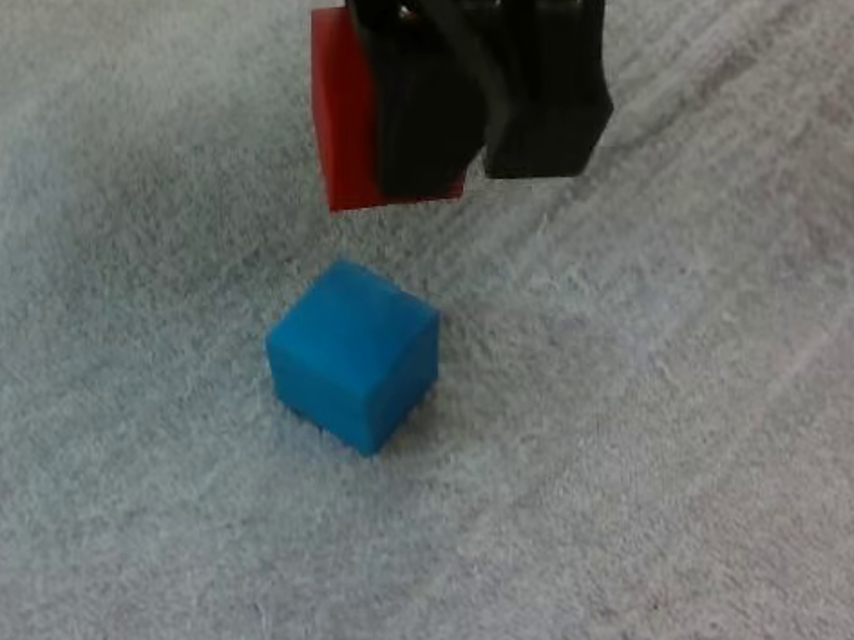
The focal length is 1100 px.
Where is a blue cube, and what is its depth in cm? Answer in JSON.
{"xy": [351, 355], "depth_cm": 35.0}
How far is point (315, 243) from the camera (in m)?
0.424
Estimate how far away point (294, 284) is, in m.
0.417
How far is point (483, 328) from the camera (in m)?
0.393
